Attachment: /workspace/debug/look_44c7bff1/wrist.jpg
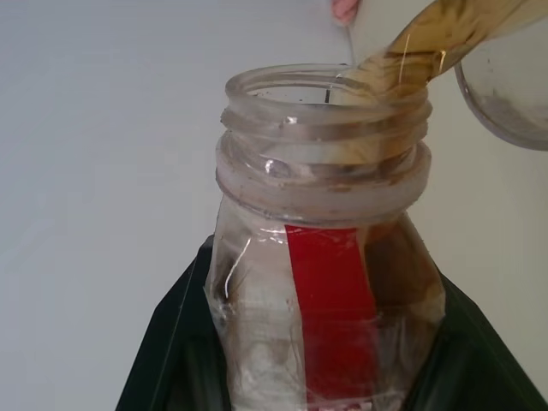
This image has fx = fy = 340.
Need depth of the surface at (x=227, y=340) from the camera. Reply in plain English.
Looking through the camera, the surface at (x=227, y=340) is about 6.5 cm away.
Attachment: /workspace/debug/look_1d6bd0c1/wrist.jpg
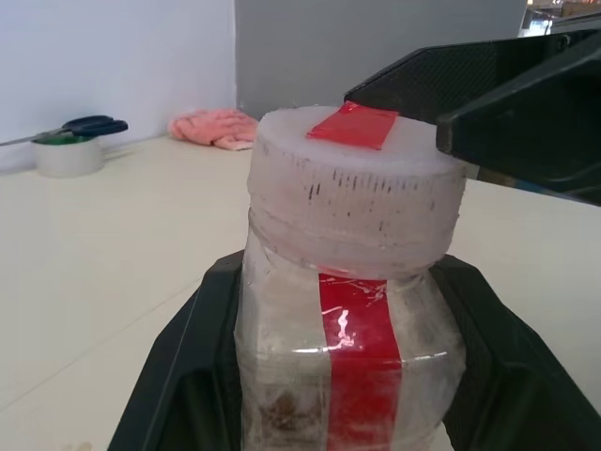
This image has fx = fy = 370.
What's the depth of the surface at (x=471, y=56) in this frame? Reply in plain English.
The camera sees the surface at (x=471, y=56) at a depth of 9.3 cm.
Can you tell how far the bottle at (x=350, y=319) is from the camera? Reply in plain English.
In camera coordinates, the bottle at (x=350, y=319) has a depth of 6.0 cm.
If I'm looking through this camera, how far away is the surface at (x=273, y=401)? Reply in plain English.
The surface at (x=273, y=401) is at a depth of 6.0 cm.
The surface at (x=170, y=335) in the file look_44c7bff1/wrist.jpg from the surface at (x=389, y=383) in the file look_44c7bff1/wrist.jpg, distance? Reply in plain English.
A string stretched from the surface at (x=170, y=335) in the file look_44c7bff1/wrist.jpg to the surface at (x=389, y=383) in the file look_44c7bff1/wrist.jpg would measure 4.3 cm.
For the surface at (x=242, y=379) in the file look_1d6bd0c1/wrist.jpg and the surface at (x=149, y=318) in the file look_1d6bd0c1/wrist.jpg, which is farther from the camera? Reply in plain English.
Of the surface at (x=242, y=379) in the file look_1d6bd0c1/wrist.jpg and the surface at (x=149, y=318) in the file look_1d6bd0c1/wrist.jpg, the camera is farther from the surface at (x=149, y=318) in the file look_1d6bd0c1/wrist.jpg.
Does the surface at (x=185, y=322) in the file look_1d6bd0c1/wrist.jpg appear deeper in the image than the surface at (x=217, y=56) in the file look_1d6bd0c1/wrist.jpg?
No.
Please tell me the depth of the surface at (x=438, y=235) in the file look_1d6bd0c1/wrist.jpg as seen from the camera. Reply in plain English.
The surface at (x=438, y=235) in the file look_1d6bd0c1/wrist.jpg has a depth from the camera of 6.1 cm.
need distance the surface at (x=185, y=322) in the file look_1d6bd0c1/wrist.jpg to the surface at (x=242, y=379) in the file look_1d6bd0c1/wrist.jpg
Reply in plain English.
The straight-line distance between the surface at (x=185, y=322) in the file look_1d6bd0c1/wrist.jpg and the surface at (x=242, y=379) in the file look_1d6bd0c1/wrist.jpg is 1.4 cm.
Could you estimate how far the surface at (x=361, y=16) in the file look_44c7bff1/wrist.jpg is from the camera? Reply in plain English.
Judging by eye, the surface at (x=361, y=16) in the file look_44c7bff1/wrist.jpg is 56.3 cm from the camera.
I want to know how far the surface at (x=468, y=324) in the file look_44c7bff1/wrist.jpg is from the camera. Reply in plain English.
The camera sees the surface at (x=468, y=324) in the file look_44c7bff1/wrist.jpg at a depth of 6.9 cm.
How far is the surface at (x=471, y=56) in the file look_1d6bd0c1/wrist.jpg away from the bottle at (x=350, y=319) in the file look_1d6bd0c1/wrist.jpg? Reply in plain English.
A straight line from the surface at (x=471, y=56) in the file look_1d6bd0c1/wrist.jpg to the bottle at (x=350, y=319) in the file look_1d6bd0c1/wrist.jpg would be 7.7 cm long.
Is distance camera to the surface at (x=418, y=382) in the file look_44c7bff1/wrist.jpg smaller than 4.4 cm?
No.
